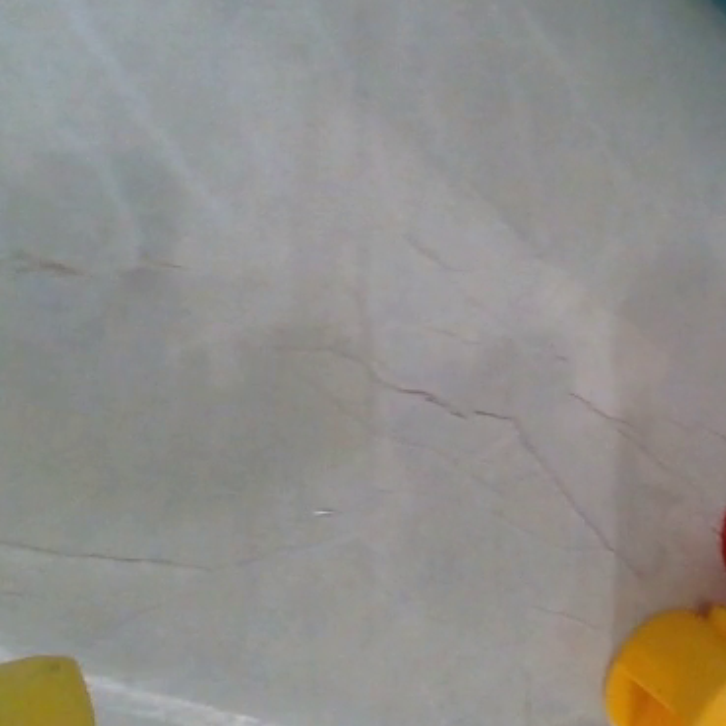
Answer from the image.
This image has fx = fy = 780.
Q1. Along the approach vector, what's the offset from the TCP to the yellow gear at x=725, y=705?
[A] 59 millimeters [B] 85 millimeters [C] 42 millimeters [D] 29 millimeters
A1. A

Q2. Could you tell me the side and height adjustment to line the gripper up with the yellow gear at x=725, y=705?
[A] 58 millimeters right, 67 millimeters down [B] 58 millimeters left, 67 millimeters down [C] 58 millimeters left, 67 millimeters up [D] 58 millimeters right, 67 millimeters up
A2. A

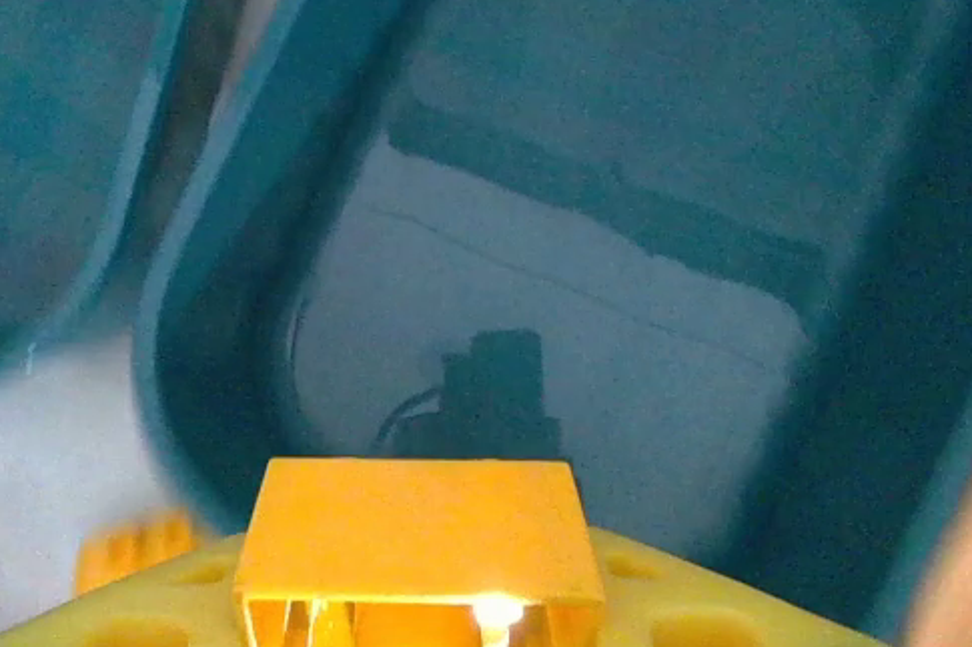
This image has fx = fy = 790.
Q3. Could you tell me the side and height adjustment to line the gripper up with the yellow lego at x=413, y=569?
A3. 1 millimeter left, 20 millimeters up

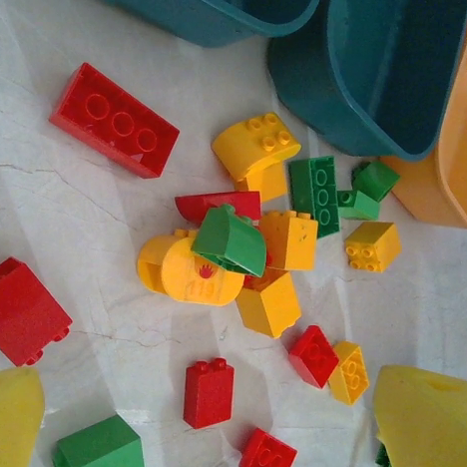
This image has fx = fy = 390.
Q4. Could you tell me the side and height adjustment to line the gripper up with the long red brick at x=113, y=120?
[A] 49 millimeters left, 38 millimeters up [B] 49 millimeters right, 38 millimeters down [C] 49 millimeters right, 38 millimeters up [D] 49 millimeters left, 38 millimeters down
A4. A

